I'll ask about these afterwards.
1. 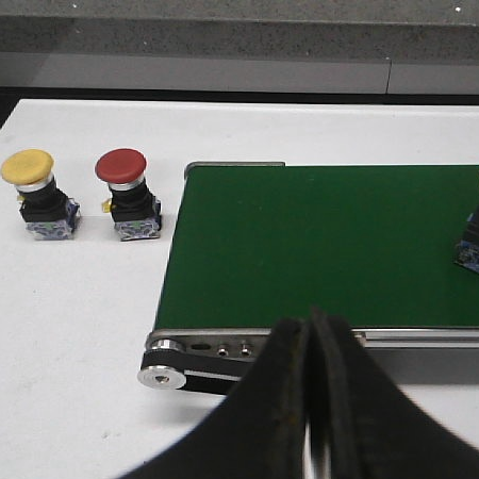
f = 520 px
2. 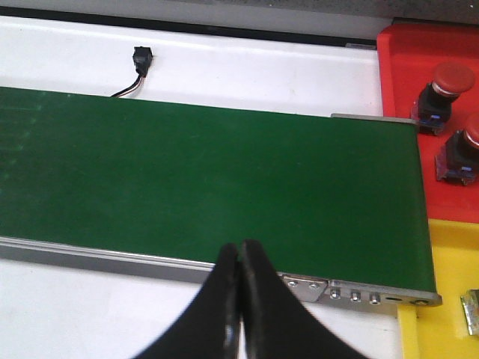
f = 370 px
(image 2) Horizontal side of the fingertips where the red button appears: right
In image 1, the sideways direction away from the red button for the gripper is right.
